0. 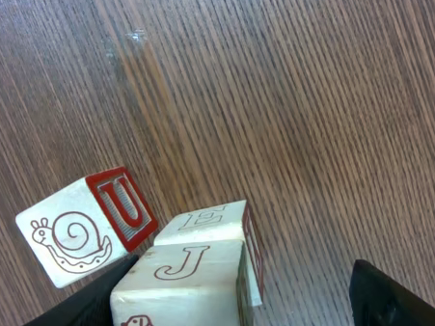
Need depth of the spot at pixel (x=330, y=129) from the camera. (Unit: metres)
Estimated at 0.12 m.
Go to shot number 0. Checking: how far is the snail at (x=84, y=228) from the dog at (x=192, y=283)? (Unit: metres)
Straight line: 0.05 m.
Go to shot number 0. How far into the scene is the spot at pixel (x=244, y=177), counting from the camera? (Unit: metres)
Looks like 0.13 m.
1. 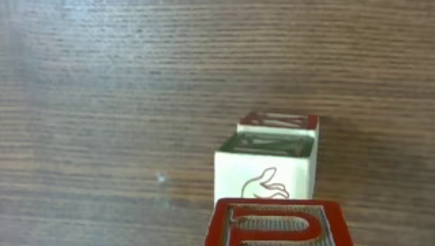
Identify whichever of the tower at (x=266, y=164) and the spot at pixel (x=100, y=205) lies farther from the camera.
The spot at pixel (x=100, y=205) is the farther one.
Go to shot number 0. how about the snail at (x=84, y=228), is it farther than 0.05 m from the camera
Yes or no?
yes
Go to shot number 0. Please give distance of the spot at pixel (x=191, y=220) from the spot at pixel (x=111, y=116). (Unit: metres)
~0.06 m
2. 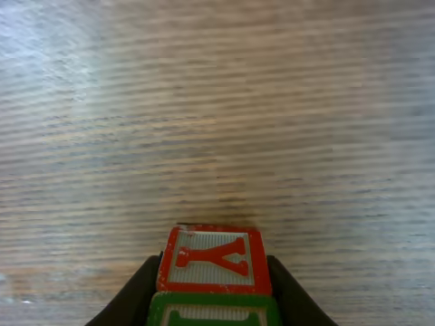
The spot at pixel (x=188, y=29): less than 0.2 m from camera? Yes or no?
yes
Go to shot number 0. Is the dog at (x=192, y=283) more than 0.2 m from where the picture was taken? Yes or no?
no
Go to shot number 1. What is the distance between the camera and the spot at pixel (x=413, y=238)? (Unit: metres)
The camera is 0.19 m from the spot at pixel (x=413, y=238).
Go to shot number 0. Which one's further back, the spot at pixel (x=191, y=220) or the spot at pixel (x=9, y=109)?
That's the spot at pixel (x=9, y=109).
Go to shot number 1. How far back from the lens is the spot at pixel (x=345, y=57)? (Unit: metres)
Approximately 0.18 m.
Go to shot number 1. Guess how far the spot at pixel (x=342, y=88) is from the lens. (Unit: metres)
About 0.18 m.
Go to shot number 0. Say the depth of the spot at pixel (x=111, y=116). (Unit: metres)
Around 0.13 m.
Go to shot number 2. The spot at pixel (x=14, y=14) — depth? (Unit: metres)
That's 0.08 m.
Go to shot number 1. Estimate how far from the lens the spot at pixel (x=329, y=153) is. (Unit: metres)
The depth is 0.19 m.
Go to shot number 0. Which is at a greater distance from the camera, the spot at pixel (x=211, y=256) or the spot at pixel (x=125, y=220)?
The more distant is the spot at pixel (x=125, y=220).
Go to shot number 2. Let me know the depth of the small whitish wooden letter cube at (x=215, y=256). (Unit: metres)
It's 0.08 m away.
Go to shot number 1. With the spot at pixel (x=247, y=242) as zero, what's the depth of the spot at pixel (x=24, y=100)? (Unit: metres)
The gap is 0.14 m.
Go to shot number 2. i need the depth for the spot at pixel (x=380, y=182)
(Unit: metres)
0.09 m, roughly.
